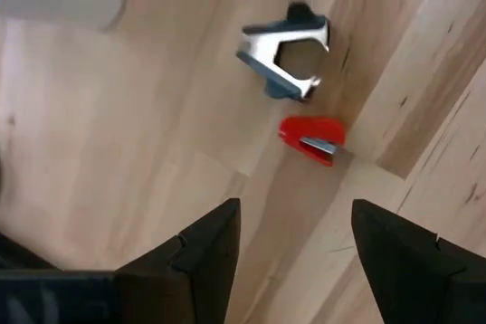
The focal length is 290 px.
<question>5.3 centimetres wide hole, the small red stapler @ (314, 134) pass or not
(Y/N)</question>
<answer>Y</answer>
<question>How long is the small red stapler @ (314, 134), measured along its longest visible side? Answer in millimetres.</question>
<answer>around 35 millimetres</answer>
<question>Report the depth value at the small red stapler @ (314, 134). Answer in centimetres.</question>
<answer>around 17 centimetres</answer>
